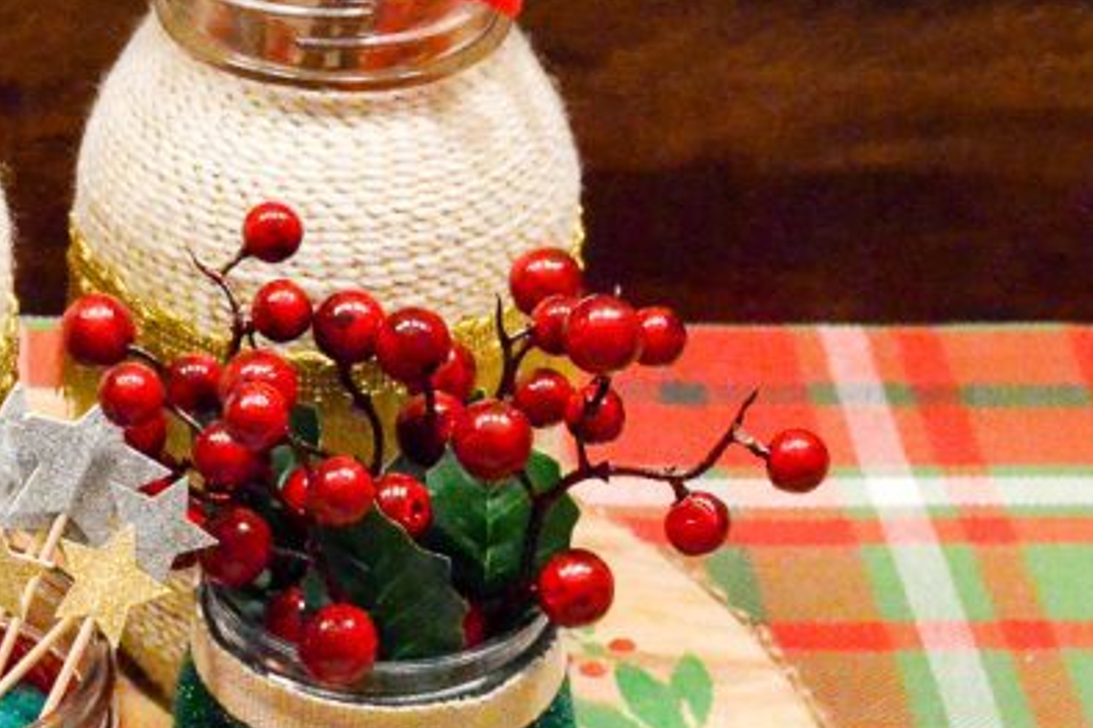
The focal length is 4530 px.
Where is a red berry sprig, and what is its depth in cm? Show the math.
Pixel: (427, 433)
Endpoints: (103, 408), (828, 466)
Apparent span = √((828 - 103)² + (466 - 408)²) = 727 px
Physical span ≈ 14.3 cm
Distance from the camera = focal length × physical span / apparent span = 4530 × 14.3 / 727 = 89.1 cm
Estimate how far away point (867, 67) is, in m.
1.17
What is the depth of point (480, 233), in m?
0.95
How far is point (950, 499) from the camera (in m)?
1.14
